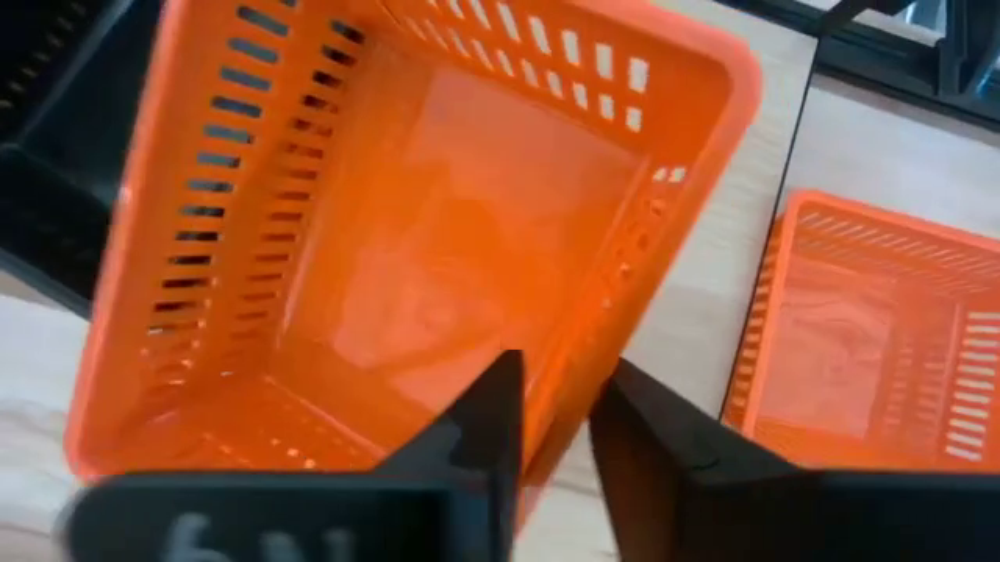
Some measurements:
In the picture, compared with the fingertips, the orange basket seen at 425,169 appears higher.
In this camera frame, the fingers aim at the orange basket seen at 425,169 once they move up.
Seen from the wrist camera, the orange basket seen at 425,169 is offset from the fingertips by 36 mm to the left.
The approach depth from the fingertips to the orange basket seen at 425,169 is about 59 mm.
